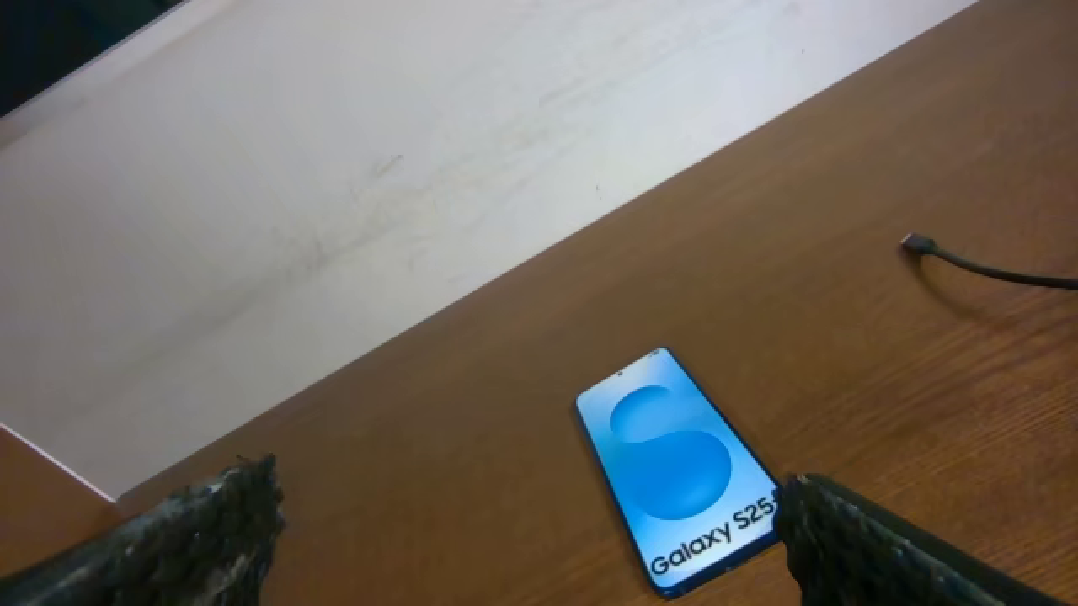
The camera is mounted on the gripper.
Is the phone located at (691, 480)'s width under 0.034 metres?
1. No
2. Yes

1

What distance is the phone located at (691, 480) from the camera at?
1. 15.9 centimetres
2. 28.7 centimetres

2

